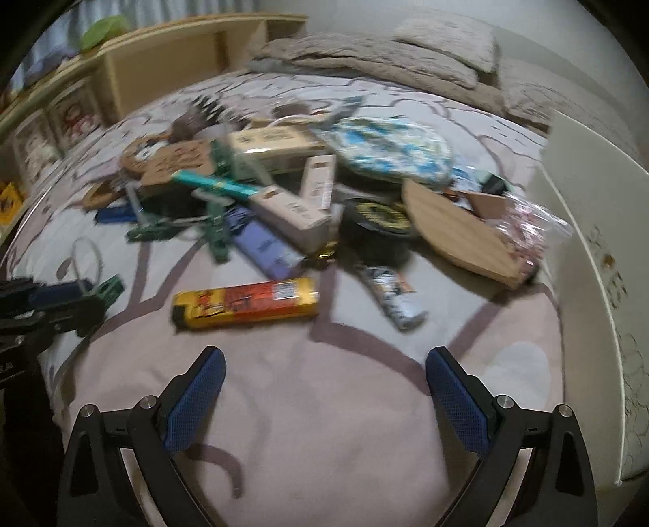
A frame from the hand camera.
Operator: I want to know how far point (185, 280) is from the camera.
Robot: I'd estimate 13.8 cm.
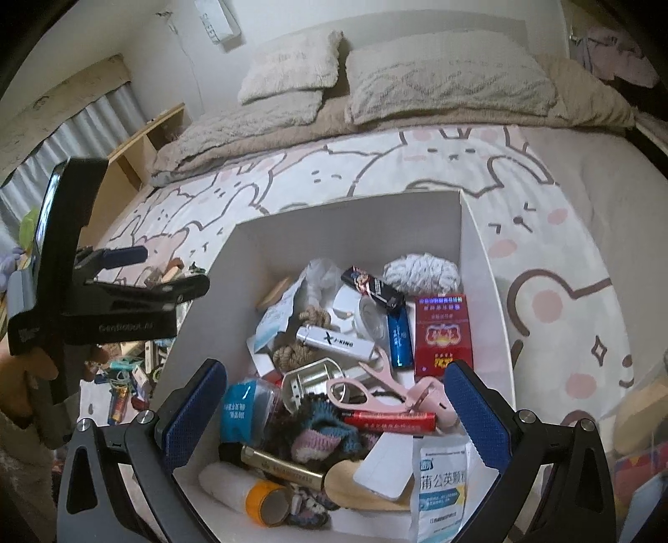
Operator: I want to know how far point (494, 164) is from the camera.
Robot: I'd estimate 39.7 cm.
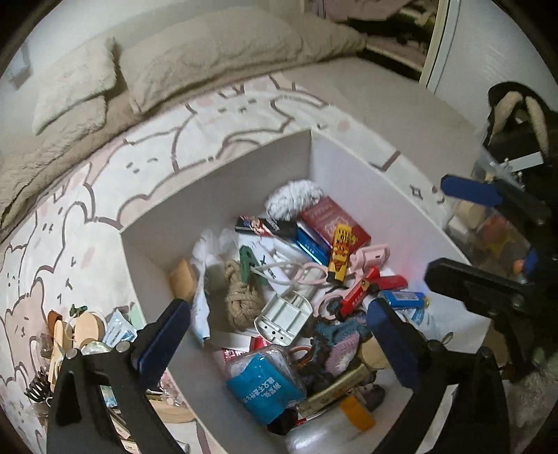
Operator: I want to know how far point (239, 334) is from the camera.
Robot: I'd estimate 21.6 cm.
